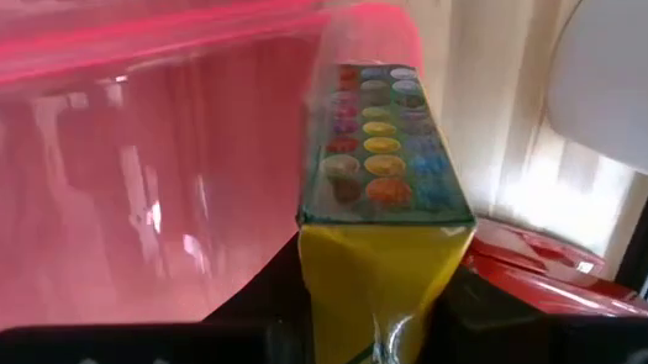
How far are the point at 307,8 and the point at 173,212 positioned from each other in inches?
3.82

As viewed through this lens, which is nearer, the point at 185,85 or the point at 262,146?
the point at 185,85

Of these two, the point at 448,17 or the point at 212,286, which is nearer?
the point at 448,17

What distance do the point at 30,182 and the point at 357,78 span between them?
11.8cm

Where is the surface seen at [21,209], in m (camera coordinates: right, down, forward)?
(-0.108, 0.010, 0.140)

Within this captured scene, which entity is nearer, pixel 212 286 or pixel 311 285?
pixel 311 285

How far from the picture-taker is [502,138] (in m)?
0.209

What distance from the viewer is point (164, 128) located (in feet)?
0.471

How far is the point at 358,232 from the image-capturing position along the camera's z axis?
0.065 m

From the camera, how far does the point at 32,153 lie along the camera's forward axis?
0.131 meters

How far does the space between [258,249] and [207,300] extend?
1.45 inches

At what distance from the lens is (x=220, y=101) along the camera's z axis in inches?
5.76

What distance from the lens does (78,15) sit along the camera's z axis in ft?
0.389

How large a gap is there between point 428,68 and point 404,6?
3.0 cm

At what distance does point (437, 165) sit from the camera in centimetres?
7.9

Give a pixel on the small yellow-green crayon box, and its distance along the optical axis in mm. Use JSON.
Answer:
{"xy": [379, 183], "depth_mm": 75}

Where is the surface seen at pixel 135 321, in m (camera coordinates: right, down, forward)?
(-0.087, 0.064, 0.183)

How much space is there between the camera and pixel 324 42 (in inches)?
5.90
